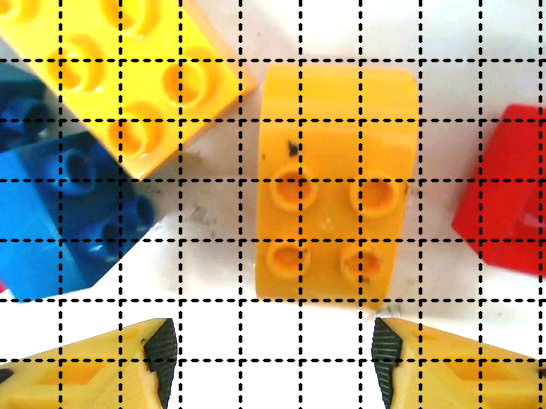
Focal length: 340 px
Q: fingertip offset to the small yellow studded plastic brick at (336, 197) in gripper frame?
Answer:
12 millimetres right / 44 millimetres up / 5 millimetres back
